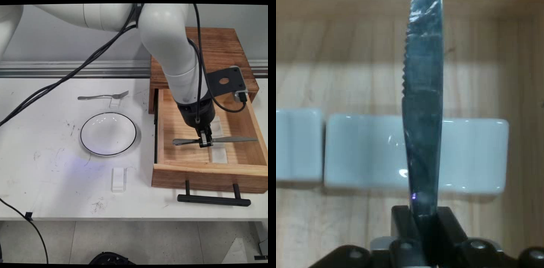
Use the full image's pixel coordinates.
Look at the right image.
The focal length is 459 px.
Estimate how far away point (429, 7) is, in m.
0.17
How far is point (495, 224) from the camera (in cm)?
28.8
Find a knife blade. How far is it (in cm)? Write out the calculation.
Pixel: (422, 113)
Endpoints: (403, 93), (443, 93)
Size in pixels = 443 - 403 = 40 px
Physical size ≈ 1.4 cm
Distance from the camera = focal length · physical size / size in pixels = 459 · 1.4 / 40 = 16.1 cm
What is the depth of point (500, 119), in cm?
28.1
